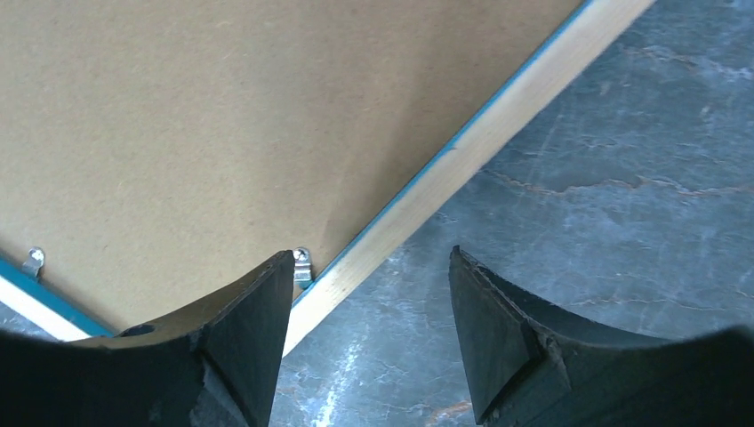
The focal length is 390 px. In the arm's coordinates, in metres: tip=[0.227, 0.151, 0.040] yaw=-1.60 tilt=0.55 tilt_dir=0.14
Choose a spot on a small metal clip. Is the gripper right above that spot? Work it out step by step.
Small metal clip: at (305, 273)
Going straight down, the gripper lands at: (374, 243)
Gap right in the picture ~ -0.034 m
Gap up in the picture ~ -0.021 m
Picture right, in the arm's axes = (cos(yaw), sin(yaw)) = (cos(-1.60), sin(-1.60)) = (-0.029, -1.000)
Picture up, in the arm's axes = (-sin(yaw), cos(yaw)) = (1.000, -0.029)
Move = gap right * picture right + gap up * picture up = -0.034 * (-0.029, -1.000) + (-0.021) * (1.000, -0.029) = (-0.020, 0.035) m
Target = tip + move = (0.227, 0.151) + (-0.020, 0.035) = (0.207, 0.186) m
Distance to move = sqrt((-0.020)**2 + 0.035**2) = 0.040 m
Lined up (within 0.02 m)? 0.040 >= 0.02, so no
